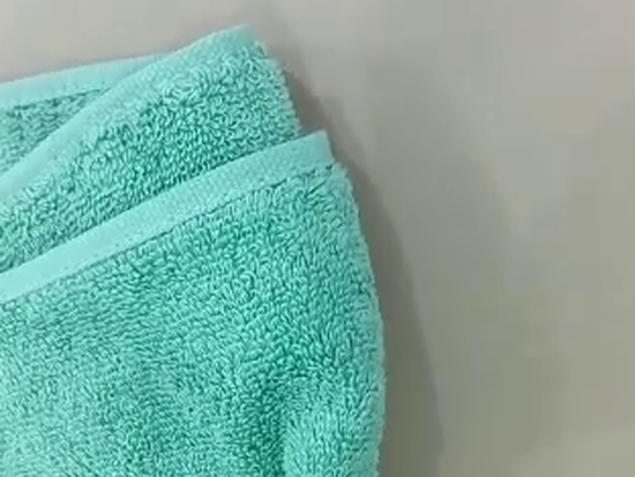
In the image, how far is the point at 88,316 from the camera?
15.4cm

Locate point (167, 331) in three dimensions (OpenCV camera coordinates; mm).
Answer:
(-31, 19, 149)

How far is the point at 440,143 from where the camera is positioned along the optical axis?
0.516 ft

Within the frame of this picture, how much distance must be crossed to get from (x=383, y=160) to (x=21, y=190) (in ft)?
0.270

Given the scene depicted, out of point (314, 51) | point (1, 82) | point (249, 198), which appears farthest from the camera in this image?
point (1, 82)

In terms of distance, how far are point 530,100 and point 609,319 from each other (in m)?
0.049

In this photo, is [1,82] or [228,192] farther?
[1,82]

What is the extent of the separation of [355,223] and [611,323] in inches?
2.35

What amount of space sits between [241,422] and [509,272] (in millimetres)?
65

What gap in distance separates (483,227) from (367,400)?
0.046 m

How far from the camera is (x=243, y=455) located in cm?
14.6

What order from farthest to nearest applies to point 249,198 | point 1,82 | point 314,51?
1. point 1,82
2. point 314,51
3. point 249,198

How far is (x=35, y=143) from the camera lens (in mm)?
168

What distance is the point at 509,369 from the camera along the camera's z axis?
15.6 centimetres

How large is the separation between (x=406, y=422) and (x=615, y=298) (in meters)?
0.054

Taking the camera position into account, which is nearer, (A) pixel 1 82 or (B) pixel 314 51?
(B) pixel 314 51

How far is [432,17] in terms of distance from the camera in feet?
0.513

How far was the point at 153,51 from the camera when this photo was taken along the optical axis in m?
0.176

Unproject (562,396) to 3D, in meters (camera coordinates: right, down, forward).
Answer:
(0.054, 0.034, 0.152)

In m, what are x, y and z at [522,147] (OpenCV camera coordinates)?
(0.043, -0.020, 0.153)

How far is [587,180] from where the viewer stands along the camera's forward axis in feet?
0.489

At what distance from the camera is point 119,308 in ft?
0.499
